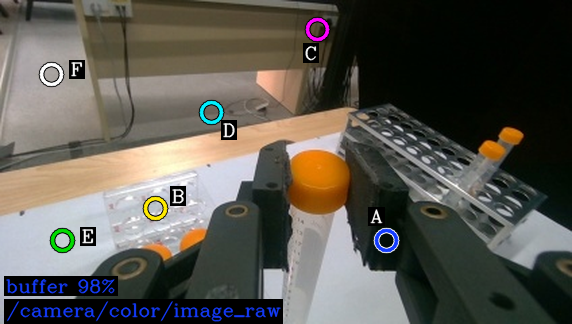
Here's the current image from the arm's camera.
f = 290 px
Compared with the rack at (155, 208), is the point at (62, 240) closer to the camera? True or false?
False

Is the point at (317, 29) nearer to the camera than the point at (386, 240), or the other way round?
The point at (386, 240)

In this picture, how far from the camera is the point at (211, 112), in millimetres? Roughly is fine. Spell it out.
One thousand eight hundred seventy-one millimetres

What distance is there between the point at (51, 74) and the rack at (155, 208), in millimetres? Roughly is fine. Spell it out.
Two thousand three hundred fifty-nine millimetres

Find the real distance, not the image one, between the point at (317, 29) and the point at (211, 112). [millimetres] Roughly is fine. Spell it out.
Eight hundred twenty-three millimetres

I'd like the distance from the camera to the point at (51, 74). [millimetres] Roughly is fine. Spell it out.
One thousand nine hundred sixty-six millimetres

